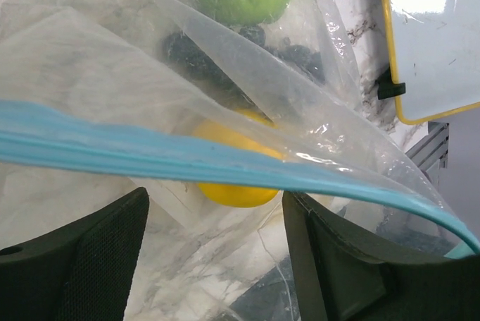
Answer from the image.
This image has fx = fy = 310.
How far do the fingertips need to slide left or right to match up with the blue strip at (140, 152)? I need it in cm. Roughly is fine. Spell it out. left five centimetres
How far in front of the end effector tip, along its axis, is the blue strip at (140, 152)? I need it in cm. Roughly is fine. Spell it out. five centimetres
